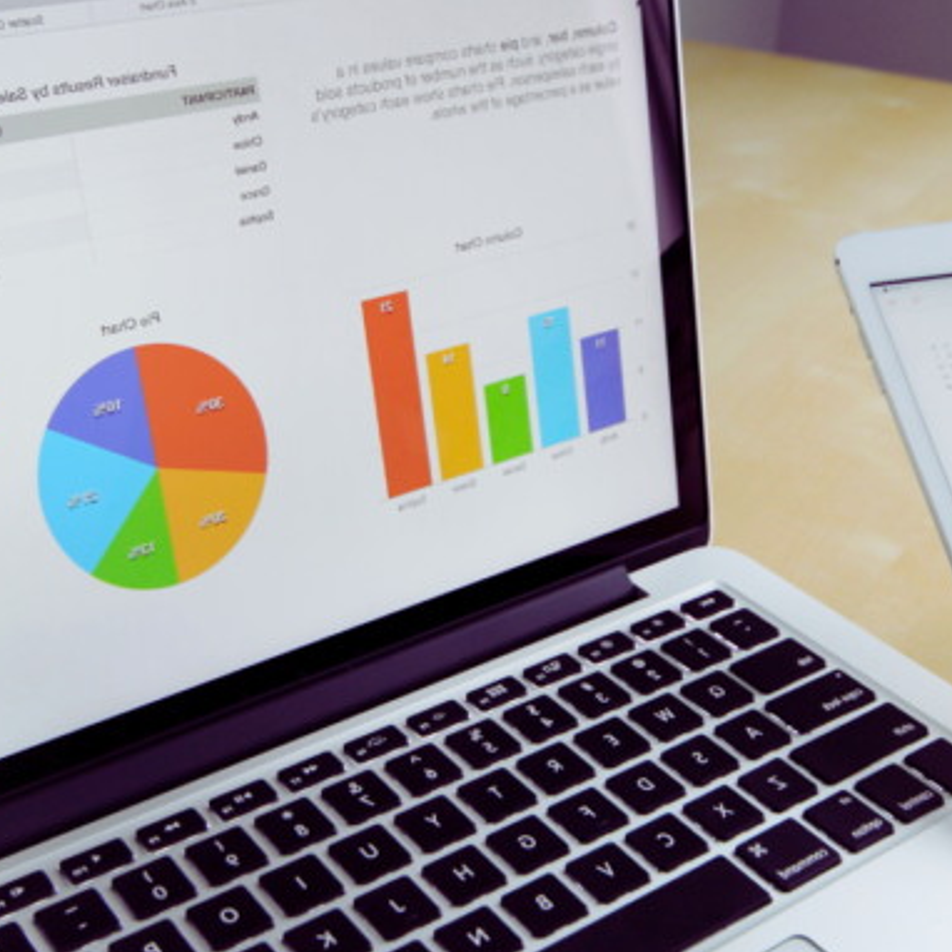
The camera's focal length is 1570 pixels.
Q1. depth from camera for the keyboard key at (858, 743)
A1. 42.5 cm

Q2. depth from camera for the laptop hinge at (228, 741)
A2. 42.2 cm

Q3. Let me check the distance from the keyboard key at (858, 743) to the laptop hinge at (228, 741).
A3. 17.0 cm

